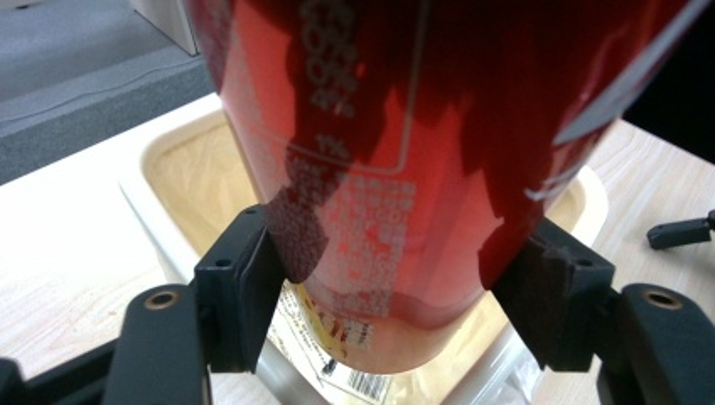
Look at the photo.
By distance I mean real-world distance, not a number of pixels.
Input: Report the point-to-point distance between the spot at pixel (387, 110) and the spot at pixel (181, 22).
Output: I get 1749 mm.
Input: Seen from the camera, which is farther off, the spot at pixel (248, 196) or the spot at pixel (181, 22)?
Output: The spot at pixel (181, 22) is the farther one.
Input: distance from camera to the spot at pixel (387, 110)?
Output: The spot at pixel (387, 110) sits about 41 mm away.
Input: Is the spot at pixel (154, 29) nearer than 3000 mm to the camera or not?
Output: yes
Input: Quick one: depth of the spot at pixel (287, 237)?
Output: Depth: 69 mm.
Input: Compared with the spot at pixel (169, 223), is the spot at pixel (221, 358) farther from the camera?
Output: no
